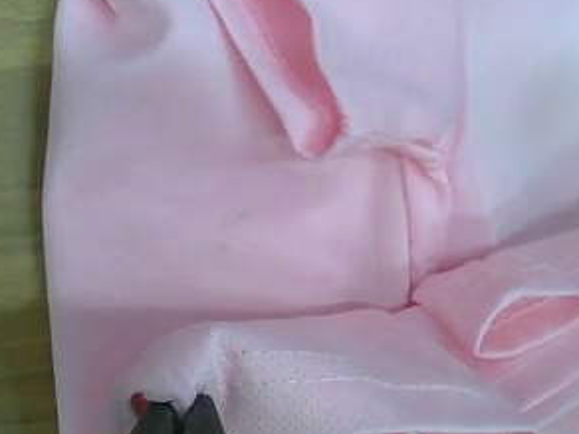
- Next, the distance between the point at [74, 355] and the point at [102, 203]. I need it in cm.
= 4.0
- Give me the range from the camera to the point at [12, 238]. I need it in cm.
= 18.9
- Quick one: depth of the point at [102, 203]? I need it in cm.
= 19.2
